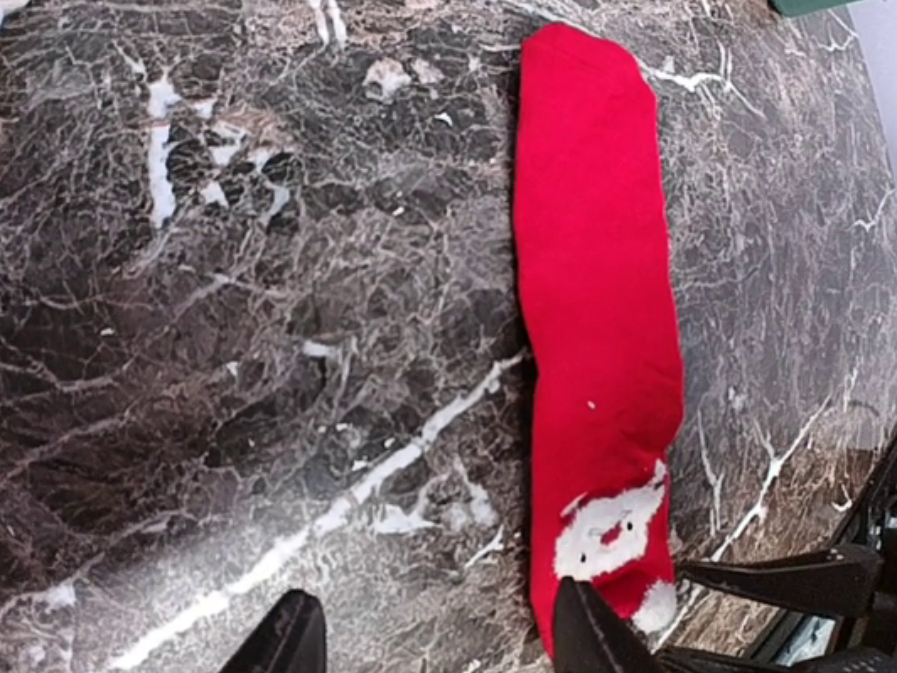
**Question:** If pixels are streamed from the bottom row upward, does the red sock at pixel x=592, y=231 arrive before the face motif?
**Answer:** no

**Question:** Should a person facing the camera turn left to look at the face motif?
**Answer:** yes

